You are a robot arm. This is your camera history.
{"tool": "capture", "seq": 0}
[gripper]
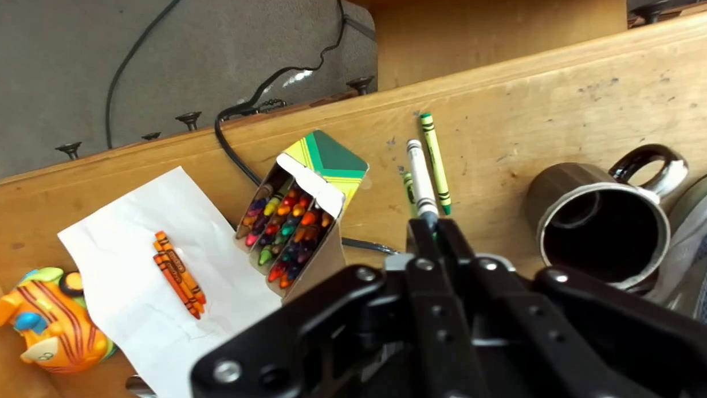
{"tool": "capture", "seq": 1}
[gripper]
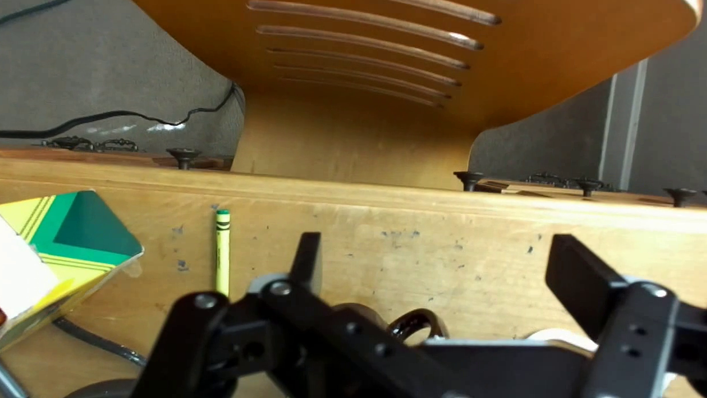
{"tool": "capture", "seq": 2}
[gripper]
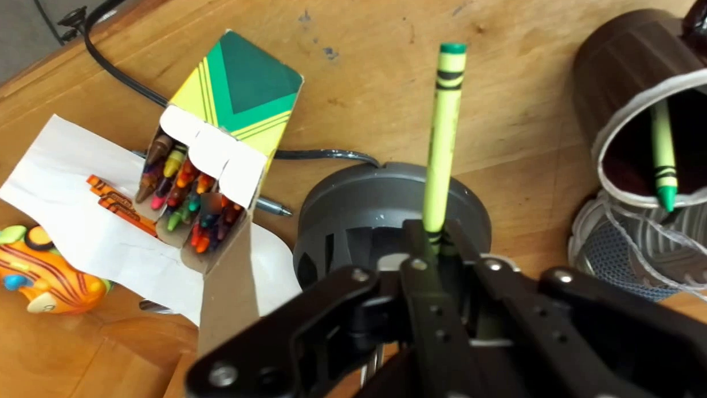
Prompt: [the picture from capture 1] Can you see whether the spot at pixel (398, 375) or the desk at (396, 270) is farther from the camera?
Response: the desk at (396, 270)

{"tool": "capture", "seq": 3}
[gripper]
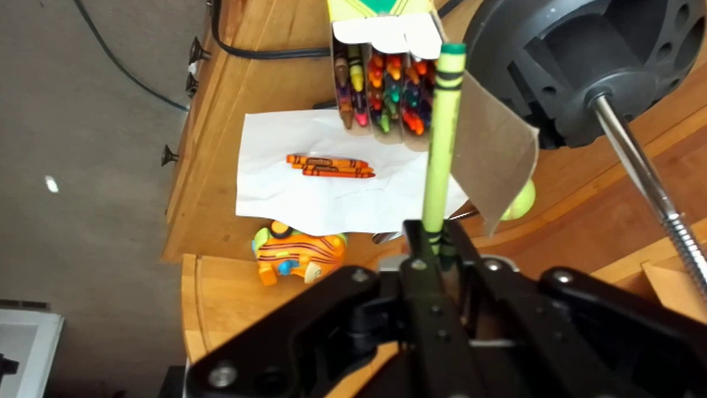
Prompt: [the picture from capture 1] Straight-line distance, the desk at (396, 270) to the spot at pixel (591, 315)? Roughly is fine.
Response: 186 mm

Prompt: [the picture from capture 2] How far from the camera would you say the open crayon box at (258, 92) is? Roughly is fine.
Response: 244 mm

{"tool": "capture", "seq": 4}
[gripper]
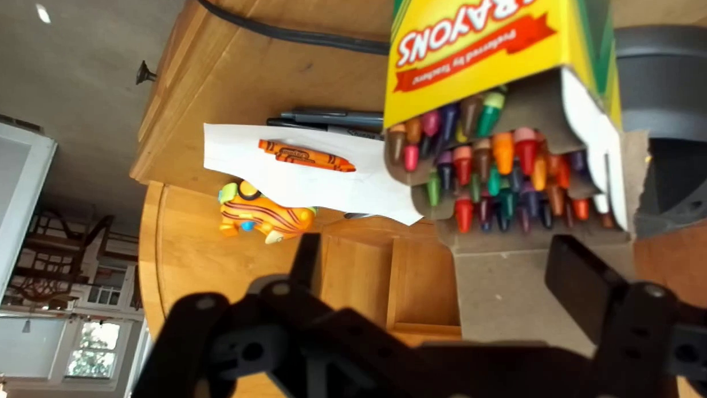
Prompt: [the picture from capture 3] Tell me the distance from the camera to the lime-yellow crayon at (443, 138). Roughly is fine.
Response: 152 mm

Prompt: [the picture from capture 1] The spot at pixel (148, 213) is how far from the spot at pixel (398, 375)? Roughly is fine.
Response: 273 mm

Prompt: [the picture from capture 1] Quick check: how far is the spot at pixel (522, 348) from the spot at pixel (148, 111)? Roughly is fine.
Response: 1108 mm

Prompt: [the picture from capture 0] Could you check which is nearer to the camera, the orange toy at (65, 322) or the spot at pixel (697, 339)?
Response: the spot at pixel (697, 339)

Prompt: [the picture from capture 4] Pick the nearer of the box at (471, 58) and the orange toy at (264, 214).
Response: the box

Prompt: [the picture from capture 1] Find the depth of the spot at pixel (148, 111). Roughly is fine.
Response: 1030 mm

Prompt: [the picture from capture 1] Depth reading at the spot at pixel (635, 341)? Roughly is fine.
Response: 87 mm

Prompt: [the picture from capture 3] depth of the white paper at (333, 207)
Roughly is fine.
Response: 511 mm

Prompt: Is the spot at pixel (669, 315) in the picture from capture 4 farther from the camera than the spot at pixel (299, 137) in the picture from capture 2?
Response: no

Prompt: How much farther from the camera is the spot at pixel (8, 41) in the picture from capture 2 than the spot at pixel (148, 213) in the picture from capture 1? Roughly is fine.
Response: 887 mm

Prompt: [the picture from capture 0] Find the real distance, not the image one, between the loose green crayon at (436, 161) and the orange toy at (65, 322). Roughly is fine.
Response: 414 mm

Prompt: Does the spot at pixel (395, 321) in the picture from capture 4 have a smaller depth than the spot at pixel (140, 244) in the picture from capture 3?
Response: yes

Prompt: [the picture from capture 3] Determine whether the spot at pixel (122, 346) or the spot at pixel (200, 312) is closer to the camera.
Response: the spot at pixel (200, 312)

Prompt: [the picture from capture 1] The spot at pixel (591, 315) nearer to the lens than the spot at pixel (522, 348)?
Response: no

